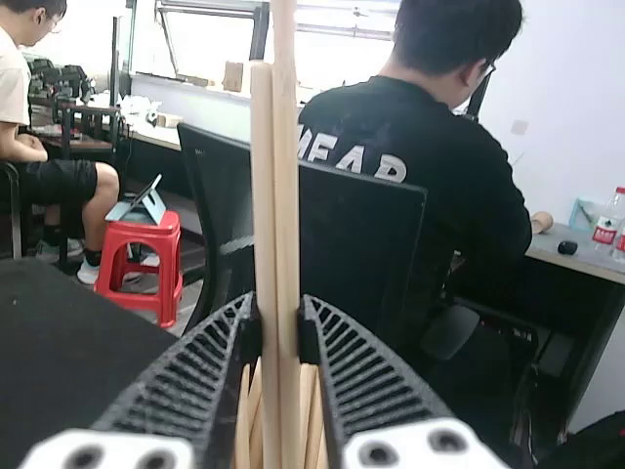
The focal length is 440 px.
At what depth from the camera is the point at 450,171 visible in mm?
711

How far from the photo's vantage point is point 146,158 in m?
2.210

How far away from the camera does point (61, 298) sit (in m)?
0.504

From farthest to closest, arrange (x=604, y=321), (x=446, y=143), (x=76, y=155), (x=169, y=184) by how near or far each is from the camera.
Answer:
(x=169, y=184) → (x=76, y=155) → (x=604, y=321) → (x=446, y=143)

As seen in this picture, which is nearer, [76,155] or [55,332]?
[55,332]

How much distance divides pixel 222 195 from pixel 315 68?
167.1 centimetres

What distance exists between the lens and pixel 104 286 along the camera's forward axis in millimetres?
1657

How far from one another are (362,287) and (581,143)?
60.36 inches

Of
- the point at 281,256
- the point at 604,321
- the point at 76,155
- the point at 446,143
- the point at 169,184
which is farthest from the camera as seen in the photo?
the point at 169,184

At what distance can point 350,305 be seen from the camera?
71.6cm

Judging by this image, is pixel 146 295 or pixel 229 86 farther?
pixel 229 86

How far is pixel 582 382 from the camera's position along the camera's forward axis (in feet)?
5.190

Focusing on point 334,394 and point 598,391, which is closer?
point 334,394

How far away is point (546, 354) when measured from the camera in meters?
1.632

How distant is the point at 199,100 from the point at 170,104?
212 millimetres

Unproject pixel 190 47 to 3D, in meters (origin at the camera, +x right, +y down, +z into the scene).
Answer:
(-0.671, -1.051, 2.578)

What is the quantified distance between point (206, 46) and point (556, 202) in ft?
6.496

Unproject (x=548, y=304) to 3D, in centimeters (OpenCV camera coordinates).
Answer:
(85.6, 26.7, 157.9)

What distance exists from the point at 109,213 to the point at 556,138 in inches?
69.46

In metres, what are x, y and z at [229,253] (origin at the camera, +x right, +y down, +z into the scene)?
(-0.148, 0.047, 0.852)

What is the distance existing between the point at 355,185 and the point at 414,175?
0.138 m

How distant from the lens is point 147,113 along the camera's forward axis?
2.273m

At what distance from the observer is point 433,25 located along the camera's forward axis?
709 mm
